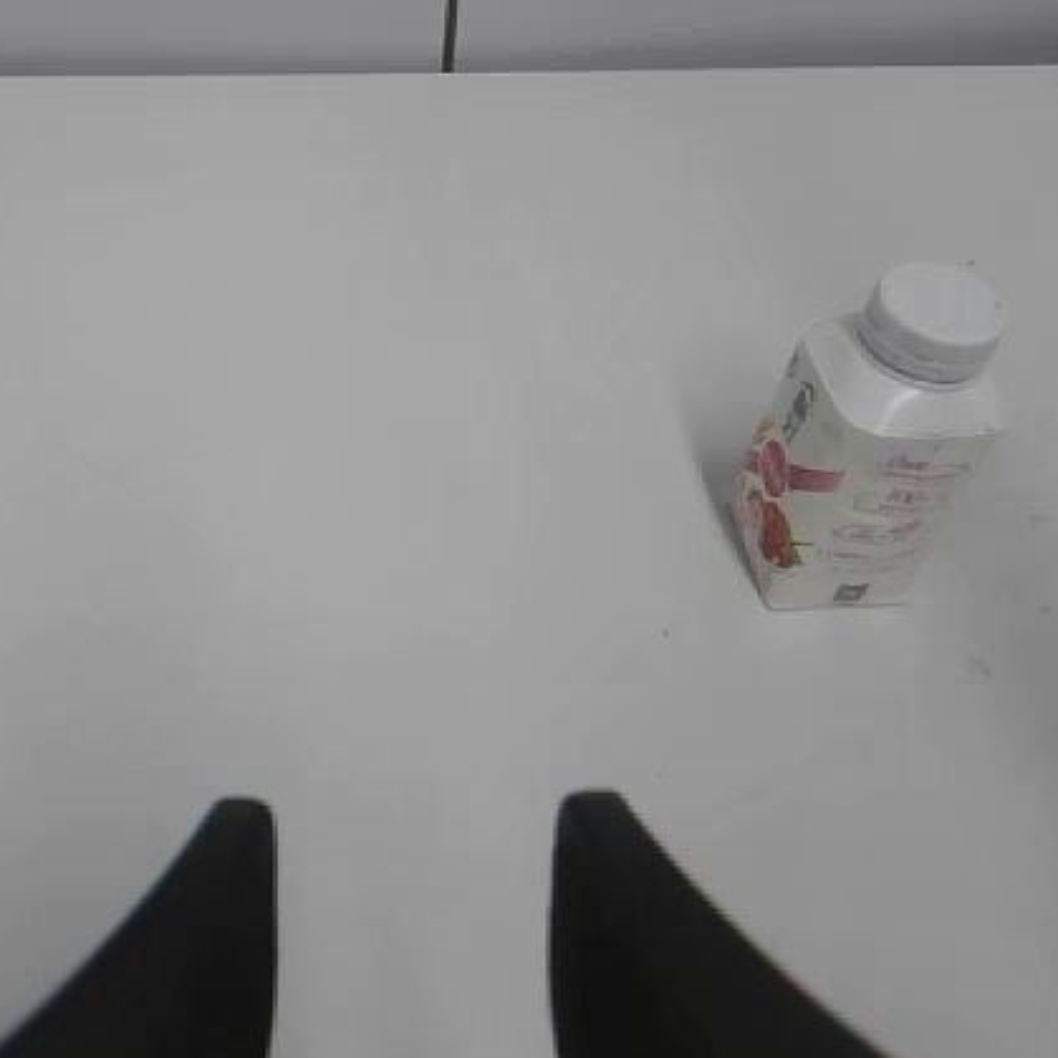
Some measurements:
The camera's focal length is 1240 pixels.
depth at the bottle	15 inches
